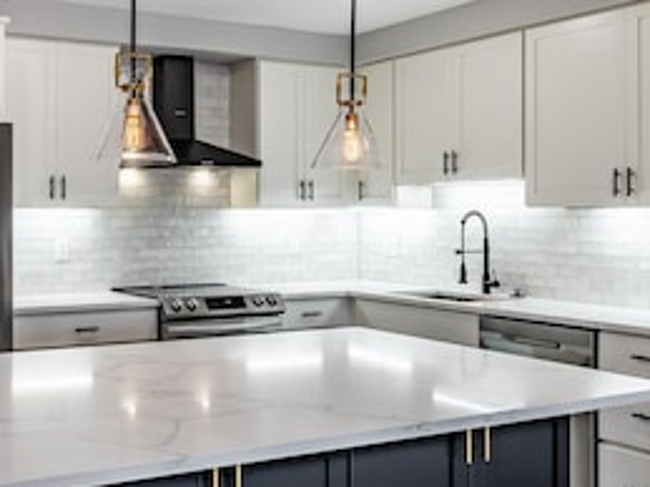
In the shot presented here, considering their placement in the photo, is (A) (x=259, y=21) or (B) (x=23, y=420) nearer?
(B) (x=23, y=420)

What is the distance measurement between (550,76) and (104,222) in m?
2.44

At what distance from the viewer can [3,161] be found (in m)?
3.59

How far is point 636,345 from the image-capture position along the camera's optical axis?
3.88m

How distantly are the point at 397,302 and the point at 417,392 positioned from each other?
2466 mm

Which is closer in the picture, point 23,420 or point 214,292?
point 23,420

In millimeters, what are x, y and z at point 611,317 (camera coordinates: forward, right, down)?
(4175, 1208, 319)

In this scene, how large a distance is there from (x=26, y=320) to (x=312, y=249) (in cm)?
227

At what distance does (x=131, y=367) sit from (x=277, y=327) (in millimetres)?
2275

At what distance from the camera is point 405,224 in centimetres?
572

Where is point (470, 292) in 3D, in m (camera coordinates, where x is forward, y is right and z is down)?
(5.15, 0.77, 0.27)

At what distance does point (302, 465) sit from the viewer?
217 centimetres

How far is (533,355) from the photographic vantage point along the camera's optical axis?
14.0 ft

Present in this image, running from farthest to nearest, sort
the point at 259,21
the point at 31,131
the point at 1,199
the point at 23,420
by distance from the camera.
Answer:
the point at 259,21, the point at 31,131, the point at 1,199, the point at 23,420

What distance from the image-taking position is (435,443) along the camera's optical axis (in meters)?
2.44

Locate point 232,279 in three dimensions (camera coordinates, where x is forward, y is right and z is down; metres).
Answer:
(5.40, -0.59, 0.23)

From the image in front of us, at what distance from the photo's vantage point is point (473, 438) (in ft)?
8.26

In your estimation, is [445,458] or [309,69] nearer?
[445,458]

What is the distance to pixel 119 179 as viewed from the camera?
4.68m

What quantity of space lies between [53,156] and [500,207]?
2.50 metres

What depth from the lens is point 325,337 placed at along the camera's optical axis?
11.0ft

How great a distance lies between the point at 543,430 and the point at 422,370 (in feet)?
1.20

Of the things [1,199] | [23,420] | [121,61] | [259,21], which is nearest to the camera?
[23,420]
